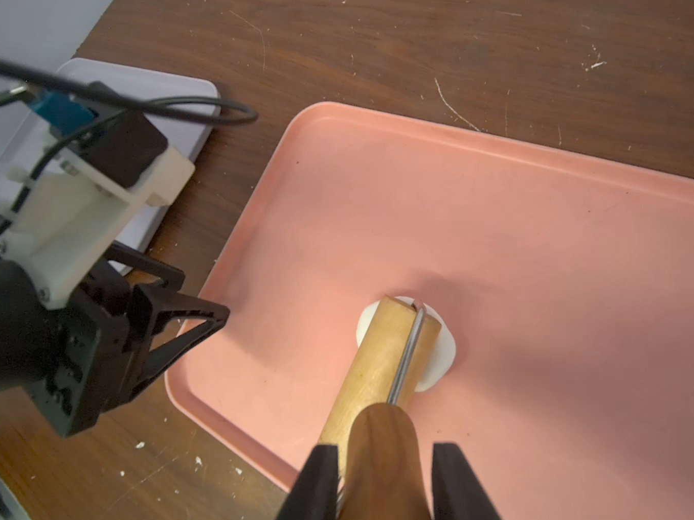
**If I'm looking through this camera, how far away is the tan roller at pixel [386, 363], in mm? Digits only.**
193

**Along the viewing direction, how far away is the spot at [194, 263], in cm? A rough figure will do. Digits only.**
33

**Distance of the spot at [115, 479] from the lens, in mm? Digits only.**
284

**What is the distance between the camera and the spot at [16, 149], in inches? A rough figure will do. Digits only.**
20

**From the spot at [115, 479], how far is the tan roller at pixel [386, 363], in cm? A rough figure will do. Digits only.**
25

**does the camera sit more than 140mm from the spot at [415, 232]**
yes

